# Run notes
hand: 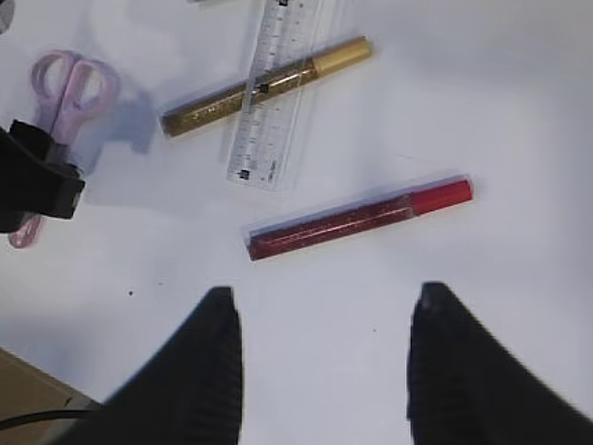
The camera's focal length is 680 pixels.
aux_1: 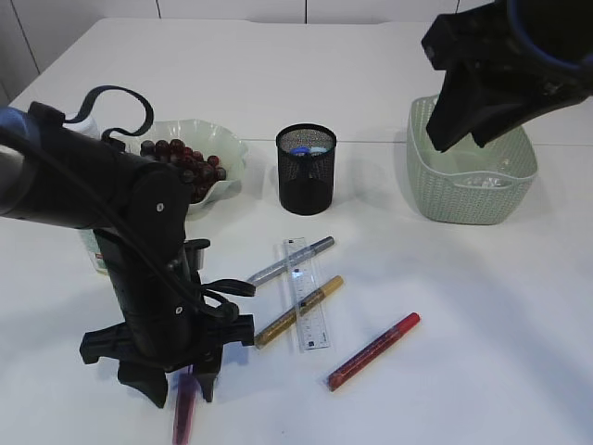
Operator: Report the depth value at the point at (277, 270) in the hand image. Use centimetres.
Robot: The camera is separated from the point at (277, 270) in the hand image by 40.0 cm.
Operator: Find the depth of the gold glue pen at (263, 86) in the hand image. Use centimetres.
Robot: In camera coordinates, the gold glue pen at (263, 86) in the hand image has a depth of 38.2 cm.
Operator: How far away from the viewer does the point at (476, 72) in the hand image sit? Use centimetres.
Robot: The point at (476, 72) in the hand image lies at roughly 36.6 cm from the camera.
